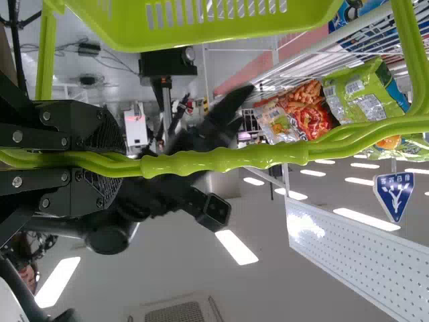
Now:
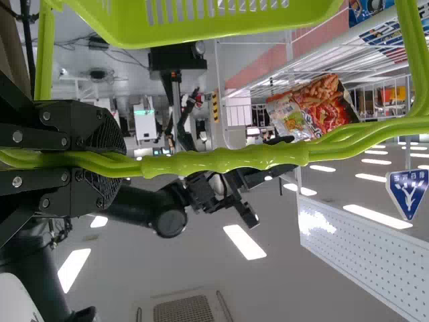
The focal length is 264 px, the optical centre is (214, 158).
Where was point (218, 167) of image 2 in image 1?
moved
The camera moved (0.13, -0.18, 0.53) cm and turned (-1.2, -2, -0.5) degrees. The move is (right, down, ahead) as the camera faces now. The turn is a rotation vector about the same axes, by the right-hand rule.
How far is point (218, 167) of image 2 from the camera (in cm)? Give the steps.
Match in image 1: it moved, so can't triangulate
Estimated depth ≈ 14.4 cm
